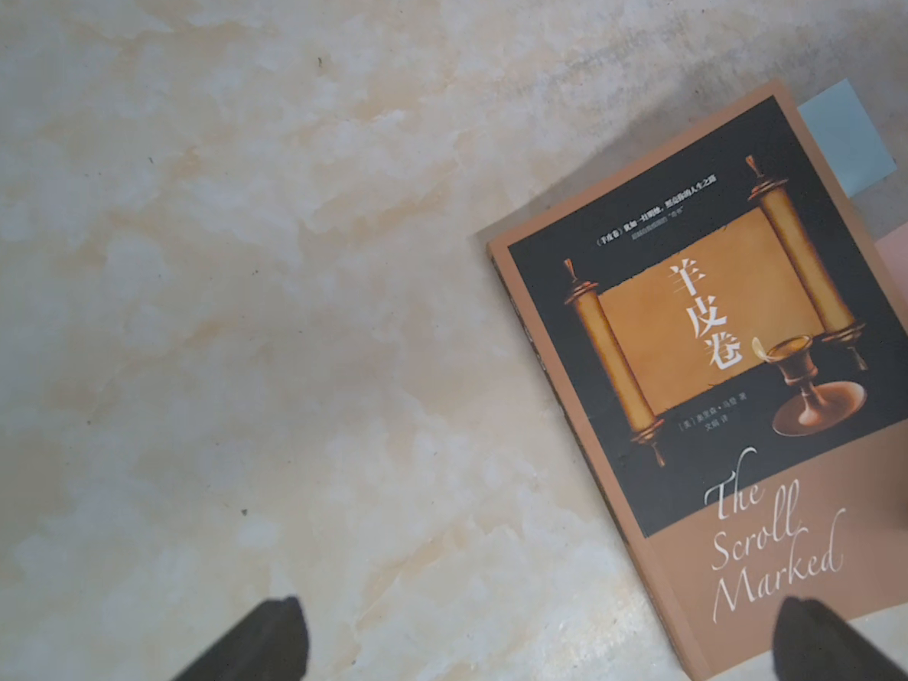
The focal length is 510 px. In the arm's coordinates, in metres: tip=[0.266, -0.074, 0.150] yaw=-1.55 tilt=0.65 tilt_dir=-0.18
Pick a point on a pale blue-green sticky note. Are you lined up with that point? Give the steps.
Pale blue-green sticky note: pixel (846, 157)
Going straight down, the gripper lands at: (472, 488)
Offset right in the picture ~ 0.188 m
Offset up in the picture ~ 0.149 m
Picture right, in the arm's axes = (cos(yaw), sin(yaw)) = (cos(-1.55), sin(-1.55)) = (0.021, -1.000)
Picture up, in the arm's axes = (-sin(yaw), cos(yaw)) = (1.000, 0.021)
Move = offset right * picture right + offset up * picture up = 0.188 * (0.021, -1.000) + 0.149 * (1.000, 0.021) = (0.153, -0.185) m
Goal = tip + move = (0.266, -0.074) + (0.153, -0.185) = (0.419, -0.259) m
Distance to move = sqrt(0.153**2 + (-0.185)**2) = 0.240 m
Lined up (within 0.02 m)? 0.240 >= 0.02, so no
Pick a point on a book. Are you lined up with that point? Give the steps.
Book: pixel (795, 466)
Going straight down, the gripper lands at: (472, 488)
Offset right in the picture ~ 0.129 m
Offset up in the picture ~ 0.010 m
Picture right, in the arm's axes = (cos(yaw), sin(yaw)) = (cos(-1.55), sin(-1.55)) = (0.021, -1.000)
Picture up, in the arm's axes = (-sin(yaw), cos(yaw)) = (1.000, 0.021)
Move = offset right * picture right + offset up * picture up = 0.129 * (0.021, -1.000) + 0.010 * (1.000, 0.021) = (0.013, -0.129) m
Goal = tip + move = (0.266, -0.074) + (0.013, -0.129) = (0.279, -0.203) m
Distance to move = sqrt(0.013**2 + (-0.129)**2) = 0.130 m
Lined up (within 0.02 m)? 0.130 >= 0.02, so no
